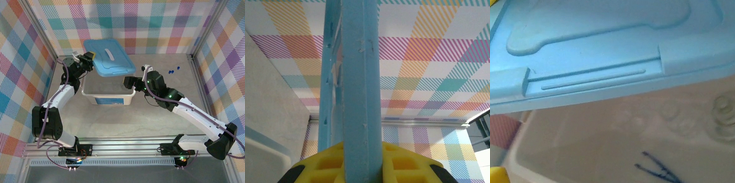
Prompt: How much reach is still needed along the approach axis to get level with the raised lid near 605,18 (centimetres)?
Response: 14.0

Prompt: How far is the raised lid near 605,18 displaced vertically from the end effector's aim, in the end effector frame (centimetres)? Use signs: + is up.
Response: +3.4

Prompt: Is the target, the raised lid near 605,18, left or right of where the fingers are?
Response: left

